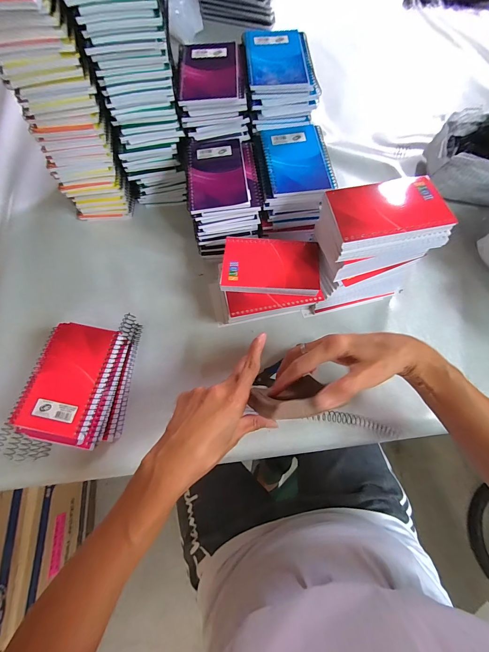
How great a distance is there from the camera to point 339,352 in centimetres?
28.7

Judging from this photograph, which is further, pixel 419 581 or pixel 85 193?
pixel 85 193

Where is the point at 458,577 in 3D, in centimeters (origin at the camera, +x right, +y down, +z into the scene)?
(77.4, 91.0, 104.5)

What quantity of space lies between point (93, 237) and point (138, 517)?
0.453m

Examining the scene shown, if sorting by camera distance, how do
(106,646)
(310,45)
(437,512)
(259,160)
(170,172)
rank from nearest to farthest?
(259,160) < (170,172) < (310,45) < (106,646) < (437,512)

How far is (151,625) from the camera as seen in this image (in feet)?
3.318

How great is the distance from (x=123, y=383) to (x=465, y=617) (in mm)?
410

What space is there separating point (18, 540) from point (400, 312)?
0.967m

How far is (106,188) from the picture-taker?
0.465 m

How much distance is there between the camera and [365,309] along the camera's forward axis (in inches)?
17.62

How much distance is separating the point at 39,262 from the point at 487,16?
120.4cm

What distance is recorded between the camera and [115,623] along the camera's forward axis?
3.208ft

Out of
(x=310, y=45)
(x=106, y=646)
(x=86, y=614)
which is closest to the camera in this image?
(x=86, y=614)

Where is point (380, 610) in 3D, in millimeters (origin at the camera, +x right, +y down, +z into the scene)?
(114, 239, 243)

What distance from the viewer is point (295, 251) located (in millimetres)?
400

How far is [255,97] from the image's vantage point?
1.329 ft

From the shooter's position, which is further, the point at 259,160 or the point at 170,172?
the point at 170,172

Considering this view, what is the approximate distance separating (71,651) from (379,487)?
0.428 metres

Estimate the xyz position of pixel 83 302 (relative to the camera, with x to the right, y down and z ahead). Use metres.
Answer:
(-0.249, -0.037, 0.447)

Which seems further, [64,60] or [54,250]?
[54,250]

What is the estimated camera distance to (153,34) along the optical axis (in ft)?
1.073

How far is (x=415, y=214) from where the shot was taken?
0.333 m

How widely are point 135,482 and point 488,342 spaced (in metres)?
0.493
